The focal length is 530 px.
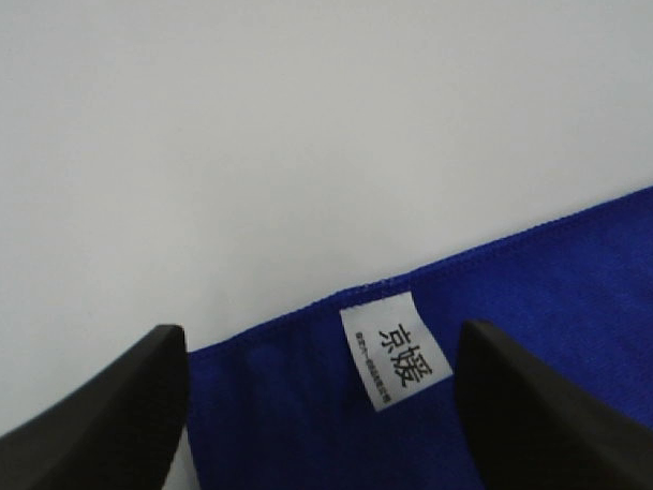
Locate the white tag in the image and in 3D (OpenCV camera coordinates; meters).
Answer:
(389, 350), at (0.021, 0.035, 0.177)

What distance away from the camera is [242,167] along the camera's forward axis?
223mm

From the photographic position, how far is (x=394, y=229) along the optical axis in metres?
0.20

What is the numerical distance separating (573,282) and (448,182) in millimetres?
58

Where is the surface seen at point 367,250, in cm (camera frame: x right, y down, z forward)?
(1.5, 0.2, 19.7)

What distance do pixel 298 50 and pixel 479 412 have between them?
0.677ft

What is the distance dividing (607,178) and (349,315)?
115 mm

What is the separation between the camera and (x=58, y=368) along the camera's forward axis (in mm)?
181

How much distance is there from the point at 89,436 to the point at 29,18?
0.986ft

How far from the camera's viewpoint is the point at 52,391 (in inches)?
6.97

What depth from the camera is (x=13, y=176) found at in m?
0.23

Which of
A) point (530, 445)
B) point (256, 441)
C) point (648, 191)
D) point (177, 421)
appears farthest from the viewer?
point (648, 191)

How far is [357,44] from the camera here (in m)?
0.26

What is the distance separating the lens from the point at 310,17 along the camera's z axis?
0.905 ft

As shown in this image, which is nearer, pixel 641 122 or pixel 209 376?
pixel 209 376

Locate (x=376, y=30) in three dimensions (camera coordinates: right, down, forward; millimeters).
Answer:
(26, -109, 265)

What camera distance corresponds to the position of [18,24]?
0.29 meters

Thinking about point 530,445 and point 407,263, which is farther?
point 407,263
